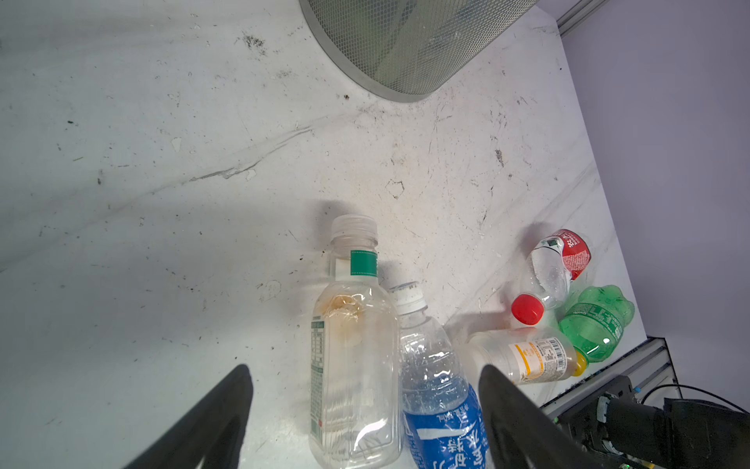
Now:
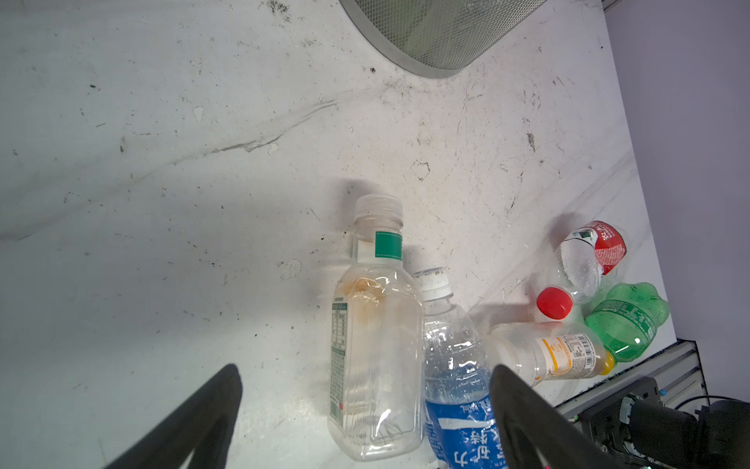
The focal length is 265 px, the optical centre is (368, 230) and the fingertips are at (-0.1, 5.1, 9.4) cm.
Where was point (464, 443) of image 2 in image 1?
[442, 452]
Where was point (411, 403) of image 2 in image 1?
[389, 416]
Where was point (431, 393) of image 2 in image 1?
[409, 405]
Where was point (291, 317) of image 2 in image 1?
[271, 337]
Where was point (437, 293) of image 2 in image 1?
[411, 307]
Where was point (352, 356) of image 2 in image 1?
[330, 373]
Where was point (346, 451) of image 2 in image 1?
[326, 467]
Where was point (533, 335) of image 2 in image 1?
[508, 341]
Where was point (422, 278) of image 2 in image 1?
[397, 293]
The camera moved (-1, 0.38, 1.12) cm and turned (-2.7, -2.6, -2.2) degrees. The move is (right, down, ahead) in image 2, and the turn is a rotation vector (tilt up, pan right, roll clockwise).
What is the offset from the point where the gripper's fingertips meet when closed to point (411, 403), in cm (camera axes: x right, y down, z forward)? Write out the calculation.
Same point in image 1: (389, 416)
Lens distortion: small
Corrected for the turn = (389, 416) rotated by (2.7, 2.6, 2.2) degrees = (394, 399)
Parallax in x = 394 - 411 = -17 px
Pixels from centre = 394 - 368 = 26 px
Depth = (focal length * move right - pixels from centre * move ahead) / parallax = (265 * (-1) - 26 * 1.12) / (-17) = (-265 - 29.12) / (-17) = -294.12 / (-17) = 17.3 cm
Right of the camera: about 2.8 cm
Down from the camera: about 10.6 cm
From the fingertips = (right, down, depth) - fingertips = (2.8, 10.6, 17.3) - (-0.1, 5.1, 9.4) = (2.9, 5.5, 7.9) cm
Would the fingertips close on that exact spot? no
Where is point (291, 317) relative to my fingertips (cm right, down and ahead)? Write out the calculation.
Same point in image 1: (271, 337)
Lens distortion: small
Corrected for the turn = (271, 337) rotated by (2.7, 2.6, 2.2) degrees = (282, 318)
Parallax in x = 282 - 291 = -9 px, too small to triangulate
Depth: about 20.5 cm
Right of the camera: about -5.9 cm
Down from the camera: about 6.3 cm
From the fingertips = (right, down, depth) - fingertips = (-5.9, 6.3, 20.5) - (-0.1, 5.1, 9.4) = (-5.8, 1.2, 11.1) cm
Would the fingertips close on that exact spot? no
